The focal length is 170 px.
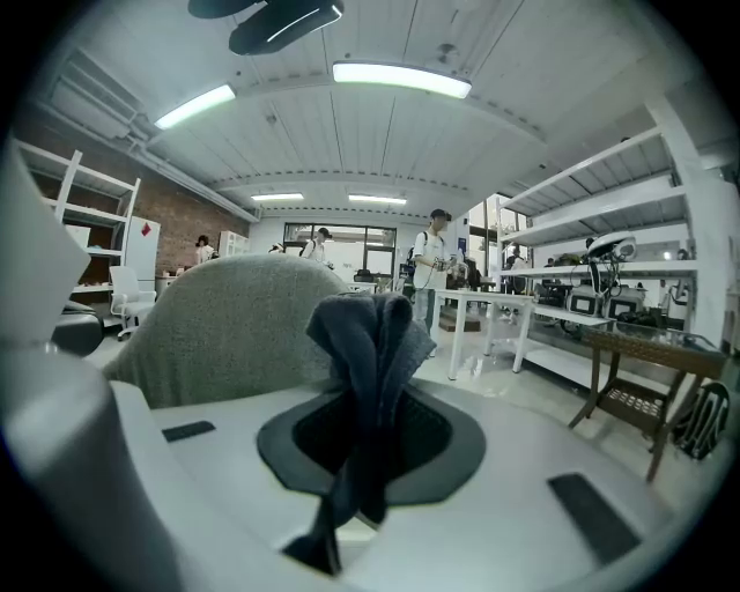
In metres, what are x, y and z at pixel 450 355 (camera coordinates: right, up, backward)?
(0.951, -0.812, -2.003)

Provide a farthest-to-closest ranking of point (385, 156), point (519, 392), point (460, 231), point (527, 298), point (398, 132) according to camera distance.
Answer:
point (460, 231) > point (385, 156) > point (398, 132) > point (527, 298) > point (519, 392)

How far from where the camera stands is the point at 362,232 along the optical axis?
16.515 ft

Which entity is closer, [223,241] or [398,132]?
[398,132]

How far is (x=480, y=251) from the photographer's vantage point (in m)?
5.414

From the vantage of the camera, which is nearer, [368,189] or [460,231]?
[368,189]

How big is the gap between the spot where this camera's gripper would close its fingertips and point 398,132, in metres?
2.932

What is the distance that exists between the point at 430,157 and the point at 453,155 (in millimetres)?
381

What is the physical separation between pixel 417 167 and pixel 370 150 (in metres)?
0.909

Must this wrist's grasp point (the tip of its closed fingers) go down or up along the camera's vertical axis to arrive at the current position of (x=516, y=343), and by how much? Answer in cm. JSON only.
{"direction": "down", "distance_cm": 60.4}

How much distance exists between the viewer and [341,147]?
2283 millimetres

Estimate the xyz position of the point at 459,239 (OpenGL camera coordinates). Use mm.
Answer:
(2764, 1654, -5195)

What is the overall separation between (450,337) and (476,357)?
0.925 meters

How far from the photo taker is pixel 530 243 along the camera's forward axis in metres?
1.720

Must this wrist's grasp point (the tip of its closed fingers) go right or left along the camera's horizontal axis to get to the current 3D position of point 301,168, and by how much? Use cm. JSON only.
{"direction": "left", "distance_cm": 140.2}

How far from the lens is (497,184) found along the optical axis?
2.703 m

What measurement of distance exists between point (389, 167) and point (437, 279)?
2.327 metres

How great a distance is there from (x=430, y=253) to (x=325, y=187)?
3.162 m

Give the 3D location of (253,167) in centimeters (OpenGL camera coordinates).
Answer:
(-233.6, 240.0, -253.6)

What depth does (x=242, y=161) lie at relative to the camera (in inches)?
90.31

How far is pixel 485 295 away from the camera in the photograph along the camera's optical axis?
1.316 meters

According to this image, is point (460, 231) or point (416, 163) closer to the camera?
point (416, 163)

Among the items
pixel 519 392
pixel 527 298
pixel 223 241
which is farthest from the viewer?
pixel 223 241

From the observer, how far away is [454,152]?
214.0 cm

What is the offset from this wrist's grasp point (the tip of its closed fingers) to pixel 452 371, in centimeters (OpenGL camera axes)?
(73.4, -70.0, -134.4)

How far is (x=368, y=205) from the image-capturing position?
4.468 metres

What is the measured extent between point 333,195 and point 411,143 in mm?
2449
